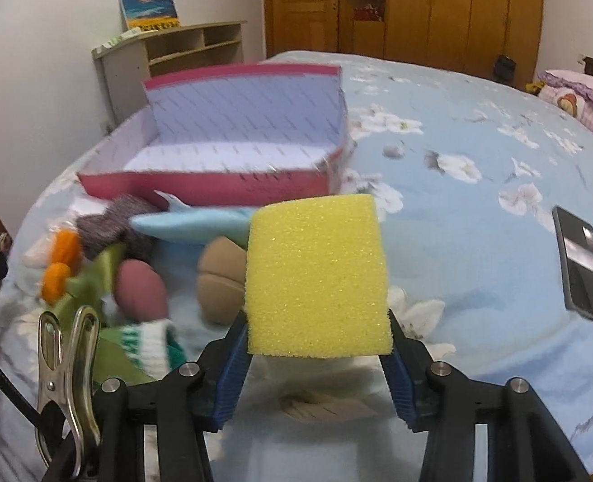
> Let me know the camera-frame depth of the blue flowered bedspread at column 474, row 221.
207 mm.
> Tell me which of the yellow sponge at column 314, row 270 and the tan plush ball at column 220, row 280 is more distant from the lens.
The tan plush ball.
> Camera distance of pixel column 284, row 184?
197 mm.
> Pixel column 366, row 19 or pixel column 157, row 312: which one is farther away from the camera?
Pixel column 366, row 19.
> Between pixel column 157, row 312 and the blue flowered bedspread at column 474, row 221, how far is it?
257 mm.
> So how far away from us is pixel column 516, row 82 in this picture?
1797 mm.
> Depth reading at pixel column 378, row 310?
94 mm.
